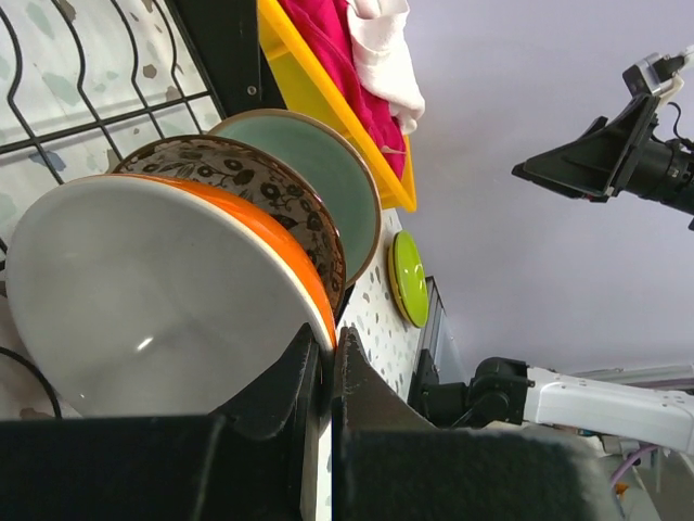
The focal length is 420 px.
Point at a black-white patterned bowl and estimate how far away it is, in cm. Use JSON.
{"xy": [225, 163], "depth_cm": 19.6}
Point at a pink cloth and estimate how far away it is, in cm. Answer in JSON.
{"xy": [319, 21], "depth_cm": 38.7}
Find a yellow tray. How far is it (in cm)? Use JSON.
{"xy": [309, 91], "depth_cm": 40.2}
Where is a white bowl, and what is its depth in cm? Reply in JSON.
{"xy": [153, 306], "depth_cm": 16.4}
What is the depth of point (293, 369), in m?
0.100
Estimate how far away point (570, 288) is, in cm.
79.0
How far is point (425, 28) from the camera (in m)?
0.653
